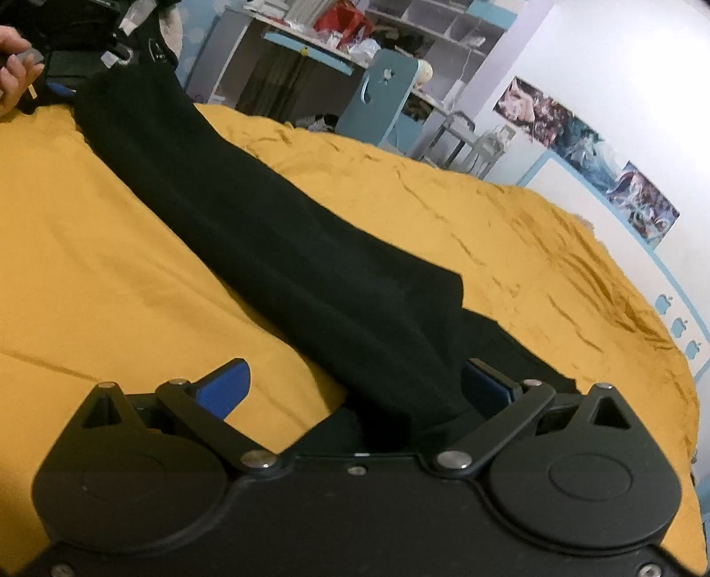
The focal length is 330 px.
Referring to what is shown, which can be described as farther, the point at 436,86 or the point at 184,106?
the point at 436,86

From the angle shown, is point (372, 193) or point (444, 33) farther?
point (444, 33)

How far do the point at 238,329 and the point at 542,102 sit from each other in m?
1.99

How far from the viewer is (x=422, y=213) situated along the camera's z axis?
496 mm

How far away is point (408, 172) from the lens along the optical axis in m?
0.62

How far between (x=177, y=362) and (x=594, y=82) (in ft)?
6.92

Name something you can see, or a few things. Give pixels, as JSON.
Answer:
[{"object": "yellow bedspread", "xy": [509, 231]}]

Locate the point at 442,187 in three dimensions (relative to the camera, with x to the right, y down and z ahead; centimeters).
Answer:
(19.6, -22.5, 70.8)

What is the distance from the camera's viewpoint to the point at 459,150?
1.65 meters

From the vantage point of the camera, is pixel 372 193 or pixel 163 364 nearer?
pixel 163 364

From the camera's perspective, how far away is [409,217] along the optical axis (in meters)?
0.45

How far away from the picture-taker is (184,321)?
0.14 m

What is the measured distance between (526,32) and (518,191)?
109.3 centimetres

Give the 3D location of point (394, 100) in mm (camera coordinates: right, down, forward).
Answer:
(114, -559, 870)

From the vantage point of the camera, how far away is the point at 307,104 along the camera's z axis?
2.31 metres

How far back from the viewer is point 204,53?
4.631 ft

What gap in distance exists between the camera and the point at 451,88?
5.036 ft

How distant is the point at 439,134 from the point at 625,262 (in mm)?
1179
